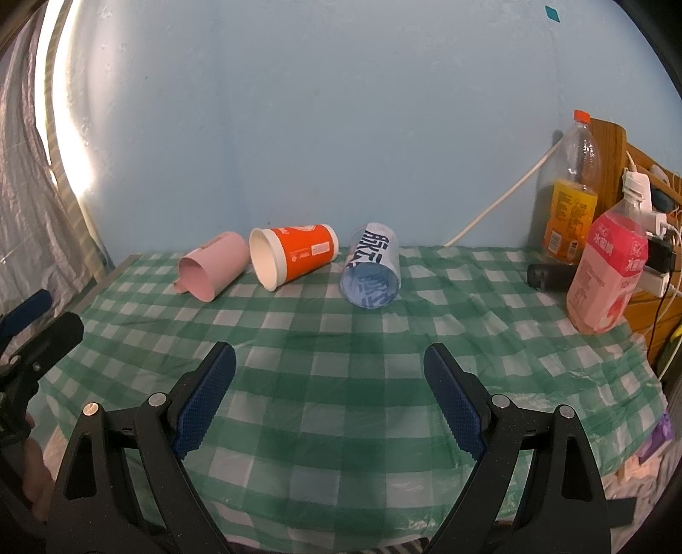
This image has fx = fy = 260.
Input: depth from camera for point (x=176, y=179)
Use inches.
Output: Roughly 16.8 in
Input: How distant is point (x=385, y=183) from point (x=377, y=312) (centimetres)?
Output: Roughly 20.7 cm
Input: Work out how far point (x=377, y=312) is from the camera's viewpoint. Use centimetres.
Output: Roughly 31.0 cm
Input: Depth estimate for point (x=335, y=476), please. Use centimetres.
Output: Roughly 15.7 cm
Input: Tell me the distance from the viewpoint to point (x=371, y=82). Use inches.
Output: Roughly 11.9 in
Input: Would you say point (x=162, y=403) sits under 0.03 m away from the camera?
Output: No
